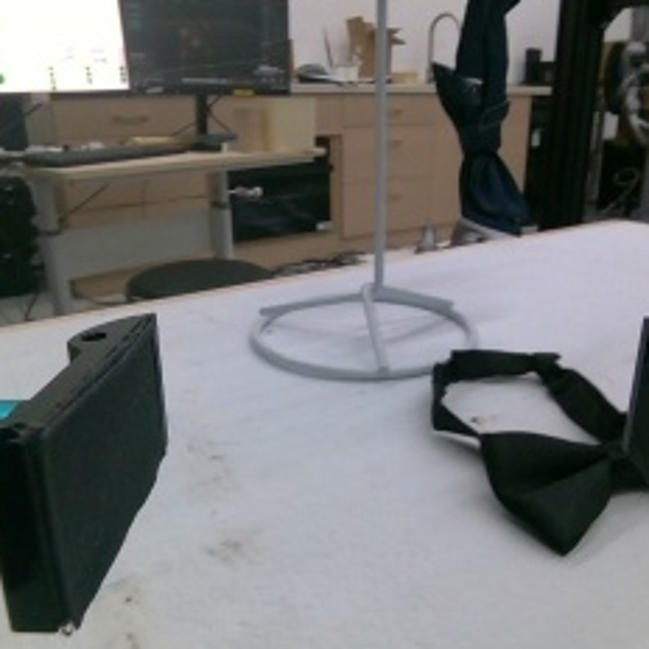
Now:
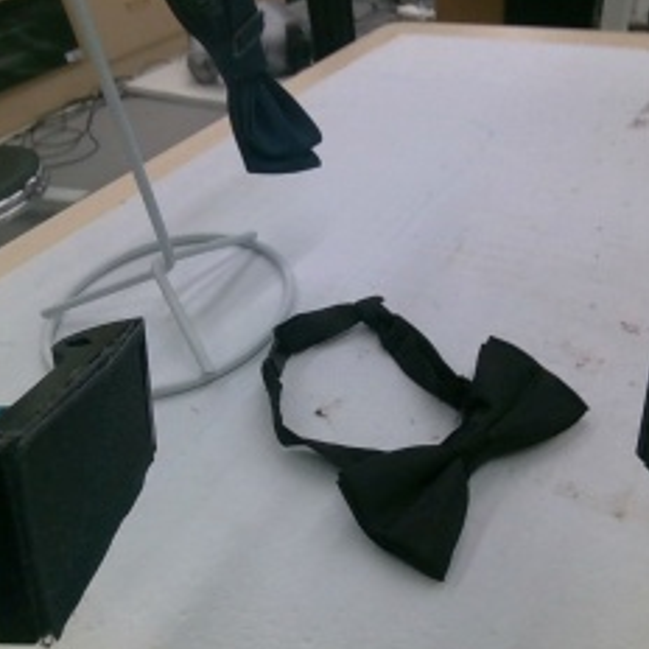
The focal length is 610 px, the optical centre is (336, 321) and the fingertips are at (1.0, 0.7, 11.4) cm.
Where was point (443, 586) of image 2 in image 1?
[564, 560]
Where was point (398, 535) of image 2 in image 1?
[529, 500]
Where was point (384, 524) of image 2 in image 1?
[518, 489]
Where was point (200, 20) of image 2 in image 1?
[459, 109]
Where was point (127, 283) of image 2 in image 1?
[339, 300]
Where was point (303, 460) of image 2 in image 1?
[452, 444]
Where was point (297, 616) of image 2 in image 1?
[410, 537]
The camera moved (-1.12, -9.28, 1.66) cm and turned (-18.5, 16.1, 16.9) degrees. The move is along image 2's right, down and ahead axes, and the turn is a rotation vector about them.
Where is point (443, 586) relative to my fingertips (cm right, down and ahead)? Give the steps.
Match in image 1: (564, 560)
Lens distortion: small
Without the rotation = (564, 560) rotated by (18.5, -16.1, -16.9) degrees = (402, 302)
Parallax in y = 302 - 586 = -284 px
Pixels from centre = 302 - 321 = -19 px
Depth = (focal length * move down - pixels from centre * move ahead) / parallax = (610 * (-9.28) - (-19) * 1.66) / (-284) = (-5660.8 - (-31.54)) / (-284) = -5629.26 / (-284) = 19.8 cm
Right of the camera = (x - centre x) * depth / focal length = (443 - 336) * 19.8 / 610 = 3.5 cm
Down from the camera = (y - centre y) * depth / focal length = (586 - 321) * 19.8 / 610 = 8.6 cm
Offset = (right, down, depth) - fingertips = (3.5, 8.6, 19.8) - (1.0, 0.7, 11.4) = (2.5, 7.9, 8.4) cm
Between the fingers? no
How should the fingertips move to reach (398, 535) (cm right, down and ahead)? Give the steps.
Match in image 1: (529, 500)
Lens distortion: small
Without the rotation = (529, 500) rotated by (18.5, -16.1, -16.9) degrees = (362, 262)
Parallax in y = 262 - 535 = -273 px
Pixels from centre = 262 - 321 = -59 px
Depth = (focal length * move down - pixels from centre * move ahead) / parallax = (610 * (-9.28) - (-59) * 1.66) / (-273) = (-5660.8 - (-97.94)) / (-273) = -5562.86 / (-273) = 20.4 cm
Right of the camera = (x - centre x) * depth / focal length = (398 - 336) * 20.4 / 610 = 2.1 cm
Down from the camera = (y - centre y) * depth / focal length = (535 - 321) * 20.4 / 610 = 7.2 cm
Offset = (right, down, depth) - fingertips = (2.1, 7.2, 20.4) - (1.0, 0.7, 11.4) = (1.1, 6.5, 9.0) cm
Between the fingers? no
